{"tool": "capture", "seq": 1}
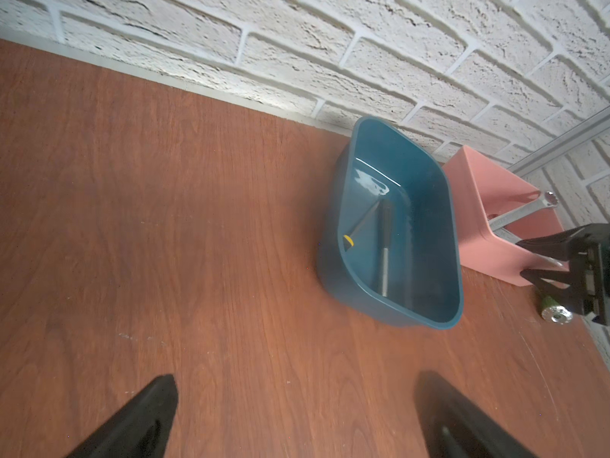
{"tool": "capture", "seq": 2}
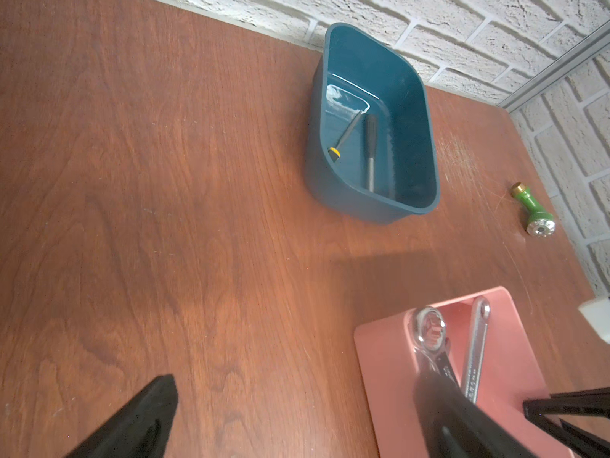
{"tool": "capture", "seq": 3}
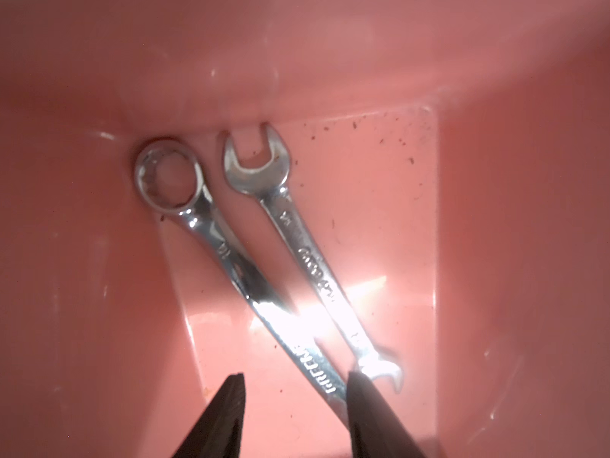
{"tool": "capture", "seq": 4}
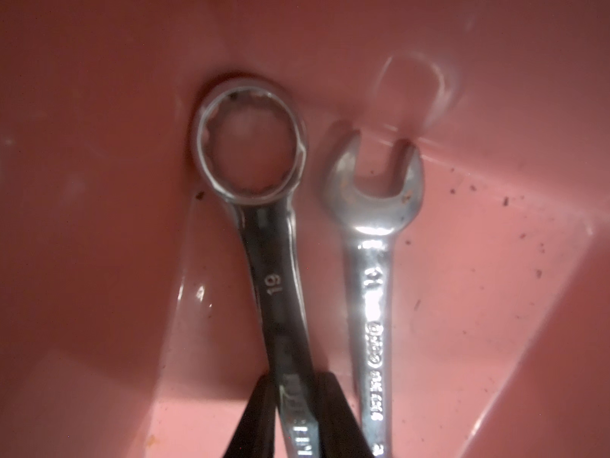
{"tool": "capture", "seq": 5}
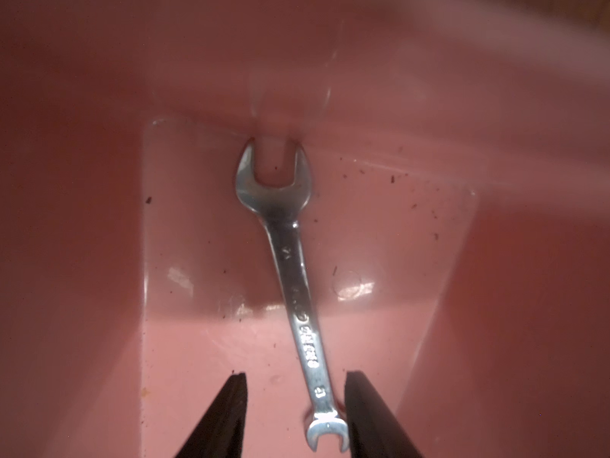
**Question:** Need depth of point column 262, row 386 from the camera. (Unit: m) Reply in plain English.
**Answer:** The depth of point column 262, row 386 is 0.134m.

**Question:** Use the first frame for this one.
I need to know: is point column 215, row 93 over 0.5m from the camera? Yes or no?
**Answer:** no

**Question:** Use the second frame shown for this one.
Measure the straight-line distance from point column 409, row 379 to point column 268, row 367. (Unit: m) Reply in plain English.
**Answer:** As the crow flies, point column 409, row 379 to point column 268, row 367 is 0.120m.

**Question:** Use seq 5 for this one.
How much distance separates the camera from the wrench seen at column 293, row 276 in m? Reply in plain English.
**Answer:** The scene depth at the wrench seen at column 293, row 276 is 0.115m.

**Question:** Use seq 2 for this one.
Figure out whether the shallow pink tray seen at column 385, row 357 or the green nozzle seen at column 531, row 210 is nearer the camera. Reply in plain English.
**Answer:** Looking at the green nozzle seen at column 531, row 210 and the shallow pink tray seen at column 385, row 357, what sits nearer the lens is the shallow pink tray.

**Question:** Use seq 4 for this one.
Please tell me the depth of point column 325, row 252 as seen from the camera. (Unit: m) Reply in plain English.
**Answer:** In camera coordinates, point column 325, row 252 has a depth of 0.082m.

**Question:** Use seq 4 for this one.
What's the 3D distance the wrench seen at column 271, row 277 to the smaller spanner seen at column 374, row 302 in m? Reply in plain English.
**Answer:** The straight-line distance between the wrench seen at column 271, row 277 and the smaller spanner seen at column 374, row 302 is 0.035m.

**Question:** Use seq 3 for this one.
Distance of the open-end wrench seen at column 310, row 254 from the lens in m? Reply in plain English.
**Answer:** The distance from the camera to the open-end wrench seen at column 310, row 254 is 0.124m.

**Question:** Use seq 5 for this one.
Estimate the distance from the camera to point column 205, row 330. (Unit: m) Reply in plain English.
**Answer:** Judging by eye, point column 205, row 330 is 0.124m from the camera.

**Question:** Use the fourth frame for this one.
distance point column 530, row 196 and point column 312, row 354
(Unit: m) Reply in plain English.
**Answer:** Measured in 3D, the distance from point column 530, row 196 to point column 312, row 354 is 0.083m.

